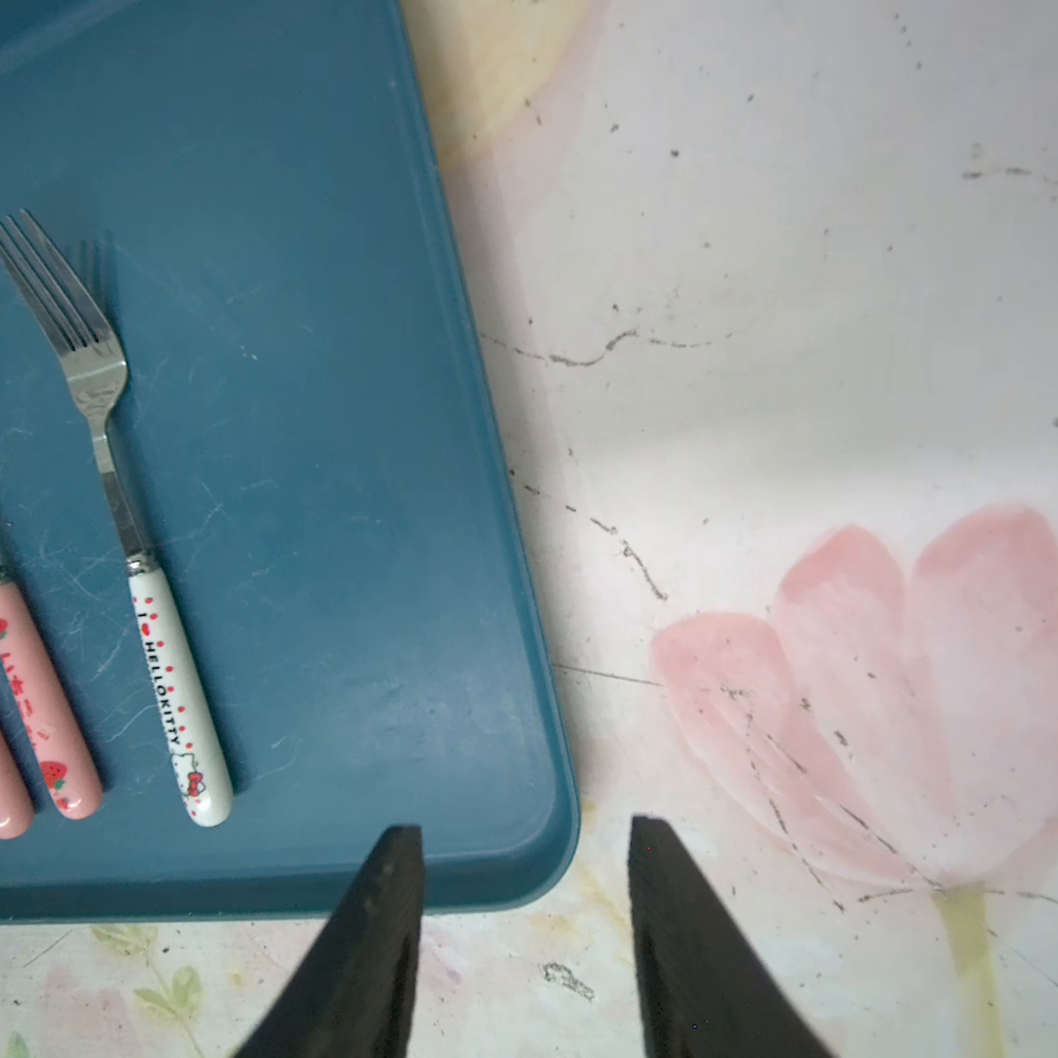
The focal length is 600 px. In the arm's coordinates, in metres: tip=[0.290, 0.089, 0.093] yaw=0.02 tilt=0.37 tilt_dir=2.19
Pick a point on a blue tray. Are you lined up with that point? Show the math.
Blue tray: pixel (201, 132)
Spot straight below the gripper: (583, 660)
Offset right in the image ≈ -0.108 m
Offset up in the image ≈ 0.138 m
Image right, in the arm's axes = (cos(yaw), sin(yaw)) = (cos(0.02), sin(0.02)) = (1.000, 0.020)
Image up, in the arm's axes = (-sin(yaw), cos(yaw)) = (-0.020, 1.000)
Move = offset right × image right + offset up × image up = -0.108 × (1.000, 0.020) + 0.138 × (-0.020, 1.000) = (-0.111, 0.136) m
New position = tip + move = (0.290, 0.089) + (-0.111, 0.136) = (0.179, 0.225) m
Length of the move = √((-0.111)² + 0.136²) = 0.176 m
Lined up (within 0.02 m)? 0.176 ≥ 0.02, so no
